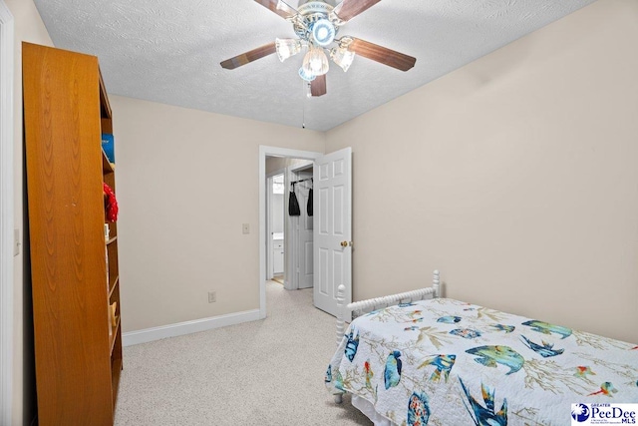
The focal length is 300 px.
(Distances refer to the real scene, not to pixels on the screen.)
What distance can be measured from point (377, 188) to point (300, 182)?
1.98 m

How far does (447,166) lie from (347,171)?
3.76ft

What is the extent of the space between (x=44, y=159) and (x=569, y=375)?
252cm

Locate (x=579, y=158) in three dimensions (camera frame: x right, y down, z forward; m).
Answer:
(1.50, -0.32, 1.73)

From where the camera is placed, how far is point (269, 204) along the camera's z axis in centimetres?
550

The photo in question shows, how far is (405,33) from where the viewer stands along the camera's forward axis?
1.88 metres

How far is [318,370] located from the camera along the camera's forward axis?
2.33 metres

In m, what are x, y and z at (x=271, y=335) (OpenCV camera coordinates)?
(-0.48, 1.23, 3.02)

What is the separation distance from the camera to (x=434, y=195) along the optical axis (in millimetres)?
2570

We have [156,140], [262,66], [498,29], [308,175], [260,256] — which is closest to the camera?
[498,29]

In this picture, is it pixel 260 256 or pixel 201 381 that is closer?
pixel 201 381

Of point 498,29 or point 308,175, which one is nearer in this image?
point 498,29

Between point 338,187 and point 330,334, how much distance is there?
1596 millimetres

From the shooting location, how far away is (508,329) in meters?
1.69

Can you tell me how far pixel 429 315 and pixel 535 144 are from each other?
1.29 m

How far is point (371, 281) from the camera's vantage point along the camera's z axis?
323 cm

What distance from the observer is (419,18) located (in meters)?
1.75

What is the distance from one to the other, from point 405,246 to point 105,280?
90.7 inches

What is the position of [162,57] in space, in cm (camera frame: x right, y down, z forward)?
(-110, -110, 212)

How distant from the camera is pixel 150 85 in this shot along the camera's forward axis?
8.34 feet

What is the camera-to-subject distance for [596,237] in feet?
5.49

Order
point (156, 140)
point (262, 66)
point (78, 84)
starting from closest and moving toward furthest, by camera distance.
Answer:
point (78, 84), point (262, 66), point (156, 140)

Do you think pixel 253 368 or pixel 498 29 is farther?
pixel 253 368
